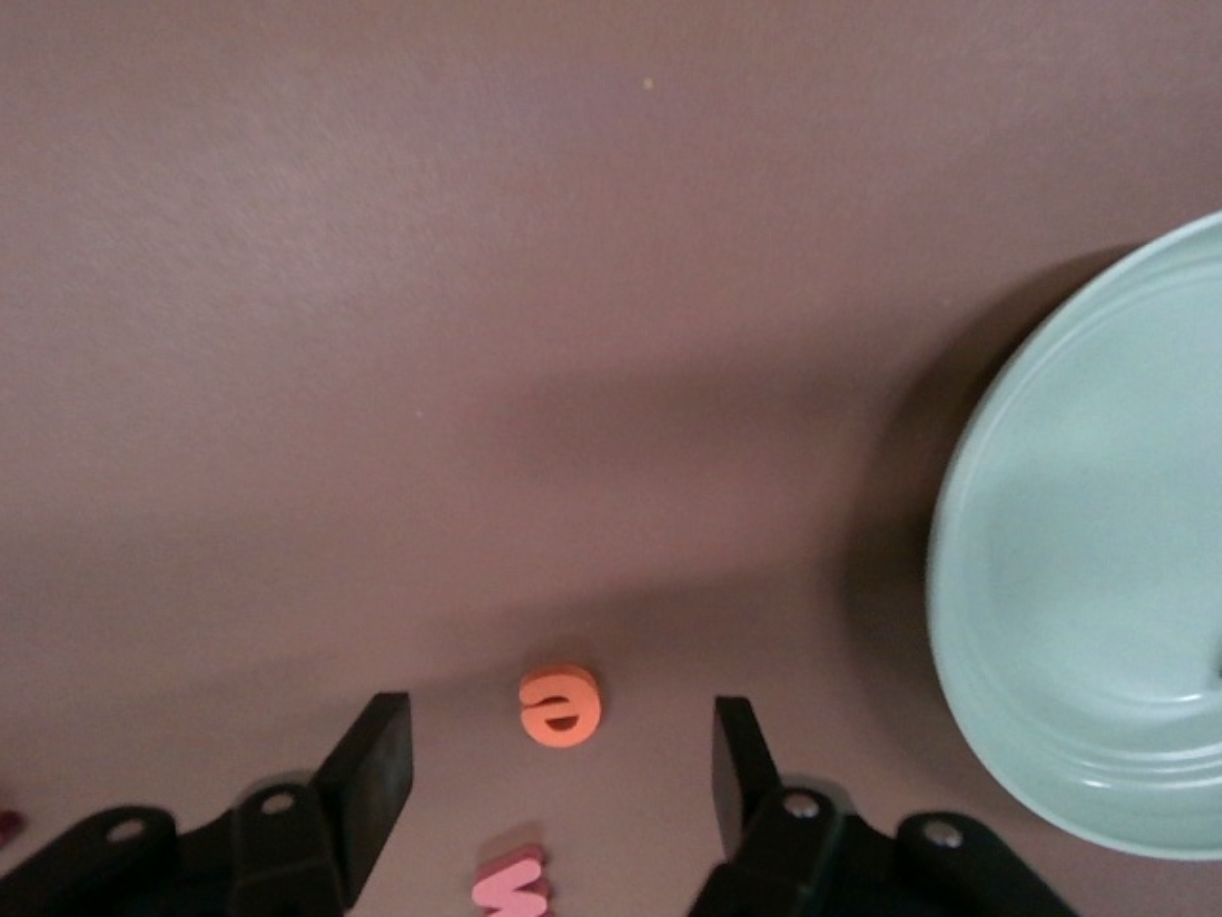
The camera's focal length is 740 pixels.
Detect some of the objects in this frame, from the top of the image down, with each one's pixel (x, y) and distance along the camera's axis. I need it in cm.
light green bowl: [1075, 579]; 23.0 cm
orange letter: [562, 703]; 23.3 cm

